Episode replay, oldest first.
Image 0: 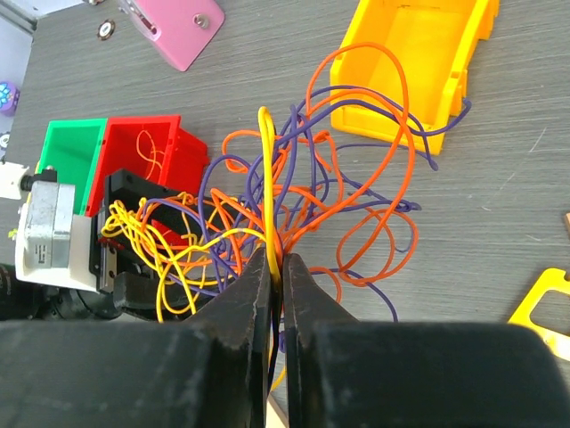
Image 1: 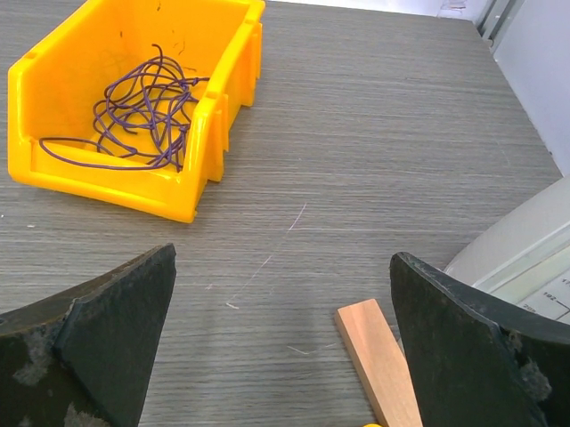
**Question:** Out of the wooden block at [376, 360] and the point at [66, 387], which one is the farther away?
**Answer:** the wooden block at [376, 360]

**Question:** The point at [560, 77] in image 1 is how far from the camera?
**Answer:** 39.9 cm

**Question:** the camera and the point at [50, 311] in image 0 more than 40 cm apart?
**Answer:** no

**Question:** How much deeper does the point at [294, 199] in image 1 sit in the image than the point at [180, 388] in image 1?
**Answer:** 8.3 cm

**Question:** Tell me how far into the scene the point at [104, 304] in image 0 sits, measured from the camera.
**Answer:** 28.8 cm

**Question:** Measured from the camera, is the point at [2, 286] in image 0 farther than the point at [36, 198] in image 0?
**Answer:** yes

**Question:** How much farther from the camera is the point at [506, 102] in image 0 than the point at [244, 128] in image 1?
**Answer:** 5.9 cm

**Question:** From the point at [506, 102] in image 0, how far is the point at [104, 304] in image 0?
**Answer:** 41.4 cm

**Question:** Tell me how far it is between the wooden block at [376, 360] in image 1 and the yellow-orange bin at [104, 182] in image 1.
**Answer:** 19.1 cm

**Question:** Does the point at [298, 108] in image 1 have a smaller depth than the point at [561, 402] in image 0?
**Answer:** no

